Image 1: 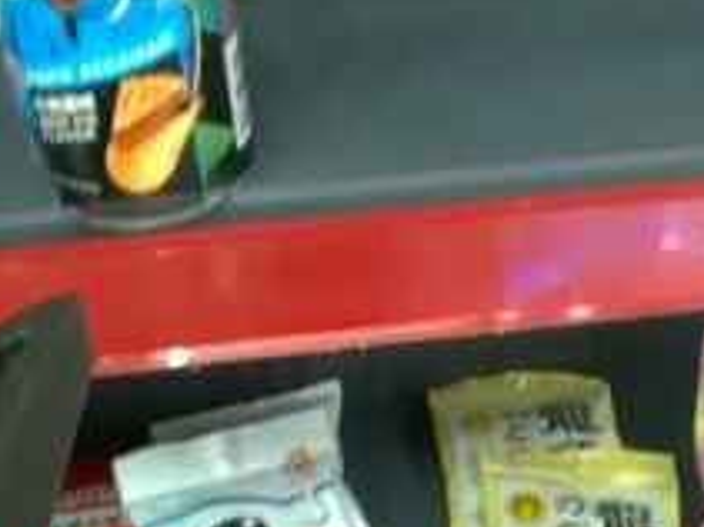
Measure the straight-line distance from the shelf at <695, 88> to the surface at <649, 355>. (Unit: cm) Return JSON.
{"result_cm": 48.4}

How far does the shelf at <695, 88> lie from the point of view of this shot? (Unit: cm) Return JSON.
{"result_cm": 37.3}

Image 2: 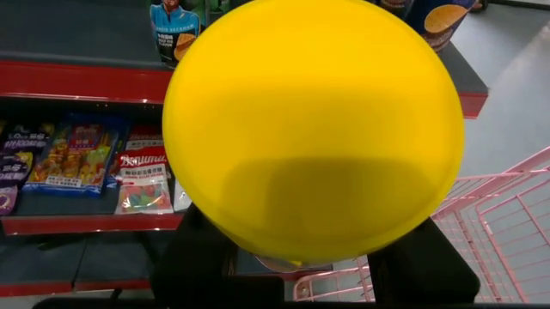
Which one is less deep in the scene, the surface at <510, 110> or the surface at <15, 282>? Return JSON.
{"result": "surface at <15, 282>"}

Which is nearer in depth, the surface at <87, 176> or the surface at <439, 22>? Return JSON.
{"result": "surface at <439, 22>"}

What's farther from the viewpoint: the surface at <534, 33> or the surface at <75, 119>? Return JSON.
{"result": "surface at <534, 33>"}

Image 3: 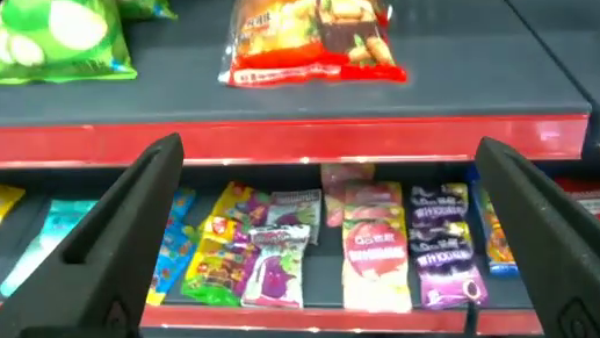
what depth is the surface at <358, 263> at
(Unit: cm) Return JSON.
{"result_cm": 65.0}

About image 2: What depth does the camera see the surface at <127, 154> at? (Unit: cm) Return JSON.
{"result_cm": 70.4}

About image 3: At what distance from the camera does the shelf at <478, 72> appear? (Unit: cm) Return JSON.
{"result_cm": 36.8}

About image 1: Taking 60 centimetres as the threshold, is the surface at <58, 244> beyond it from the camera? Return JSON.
{"result": false}

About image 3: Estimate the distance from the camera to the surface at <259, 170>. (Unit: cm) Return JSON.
{"result_cm": 80.8}

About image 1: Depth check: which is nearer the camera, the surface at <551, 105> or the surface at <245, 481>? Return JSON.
{"result": "surface at <551, 105>"}

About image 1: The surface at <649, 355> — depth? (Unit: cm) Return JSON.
{"result_cm": 82.6}

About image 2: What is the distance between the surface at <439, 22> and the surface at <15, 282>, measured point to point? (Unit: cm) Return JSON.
{"result_cm": 128.3}

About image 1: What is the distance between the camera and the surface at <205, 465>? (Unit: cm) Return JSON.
{"result_cm": 71.5}

